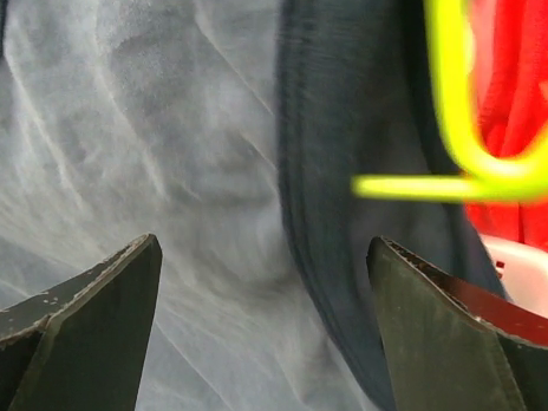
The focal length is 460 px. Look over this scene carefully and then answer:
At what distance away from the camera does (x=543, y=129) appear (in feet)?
0.88

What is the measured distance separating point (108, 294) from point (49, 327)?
0.03 metres

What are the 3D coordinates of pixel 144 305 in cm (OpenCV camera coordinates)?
(-3.8, 2.9, 13.6)

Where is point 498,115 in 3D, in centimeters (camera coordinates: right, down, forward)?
(13.7, -5.5, 28.0)

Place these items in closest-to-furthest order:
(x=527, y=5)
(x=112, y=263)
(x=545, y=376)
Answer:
(x=545, y=376) < (x=112, y=263) < (x=527, y=5)

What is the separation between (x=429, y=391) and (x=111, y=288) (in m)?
0.07

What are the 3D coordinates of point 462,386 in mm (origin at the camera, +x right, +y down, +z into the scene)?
(33, 31, 81)

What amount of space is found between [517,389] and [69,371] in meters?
0.07

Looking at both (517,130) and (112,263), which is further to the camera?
(517,130)

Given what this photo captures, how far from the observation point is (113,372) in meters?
0.11

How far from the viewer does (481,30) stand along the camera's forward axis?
0.818 ft

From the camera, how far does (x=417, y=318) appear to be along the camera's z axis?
10.4 centimetres

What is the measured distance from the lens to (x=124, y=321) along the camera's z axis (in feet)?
0.38

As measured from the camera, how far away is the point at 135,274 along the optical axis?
126 mm

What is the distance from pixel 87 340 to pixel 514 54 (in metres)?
0.24

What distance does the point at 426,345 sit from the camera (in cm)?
9.8

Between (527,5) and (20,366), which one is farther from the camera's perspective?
(527,5)

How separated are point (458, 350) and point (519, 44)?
20.9 centimetres

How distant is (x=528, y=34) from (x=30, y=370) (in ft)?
0.82

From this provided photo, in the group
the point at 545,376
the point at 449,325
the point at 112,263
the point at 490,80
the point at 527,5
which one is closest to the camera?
the point at 545,376

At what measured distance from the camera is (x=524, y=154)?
0.941 feet

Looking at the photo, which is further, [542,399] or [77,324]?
[77,324]

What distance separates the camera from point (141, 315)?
5.17 inches
